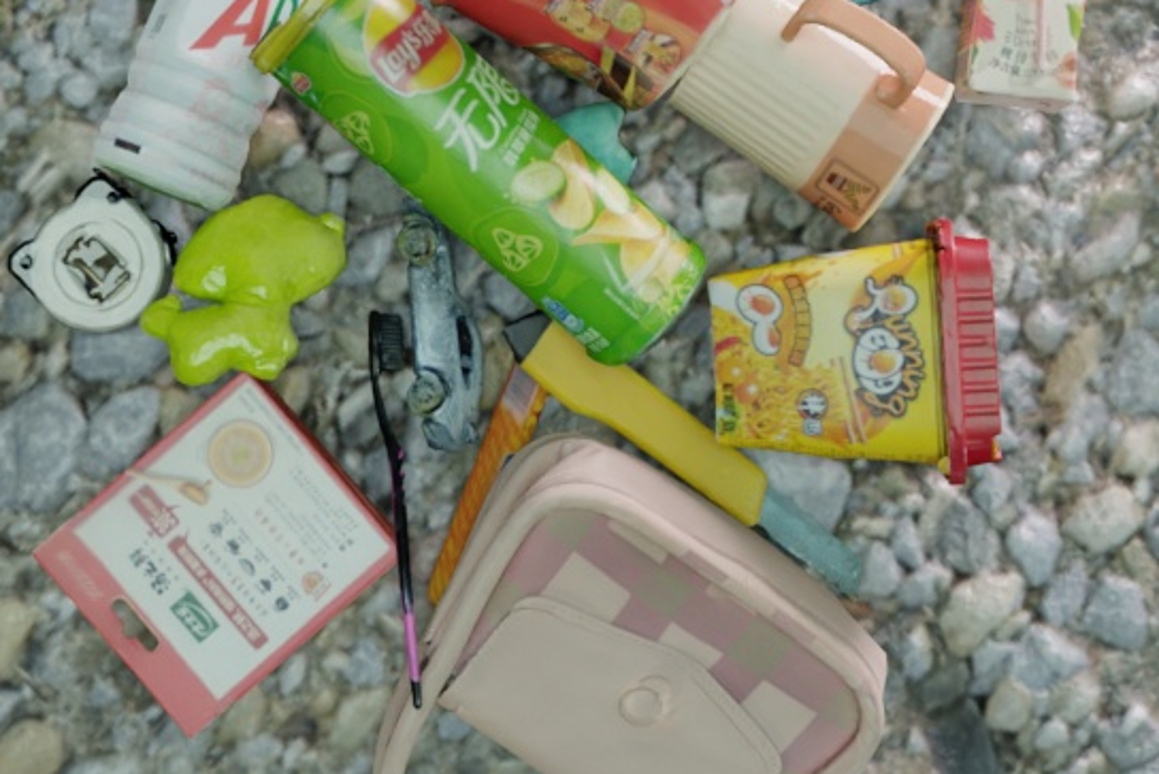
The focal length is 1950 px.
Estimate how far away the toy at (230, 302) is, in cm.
89.7
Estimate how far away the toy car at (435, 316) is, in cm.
90.5
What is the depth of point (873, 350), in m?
0.831
